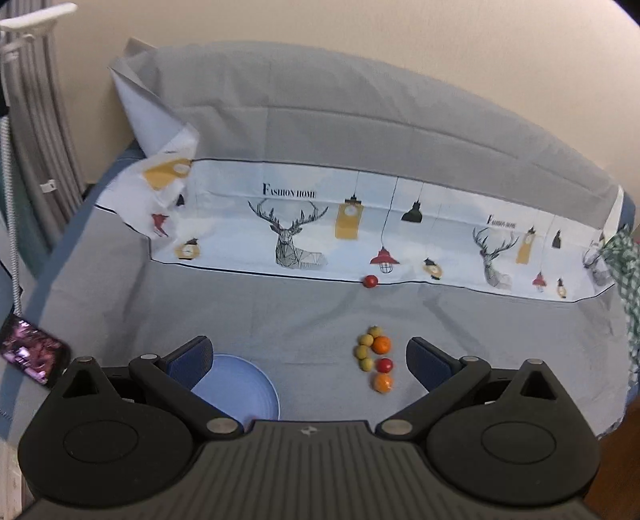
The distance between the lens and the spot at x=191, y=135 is 54 cm.
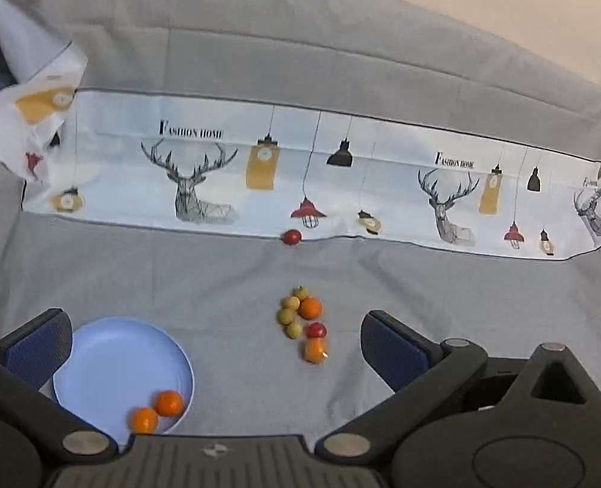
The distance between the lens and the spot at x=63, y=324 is 12 cm.
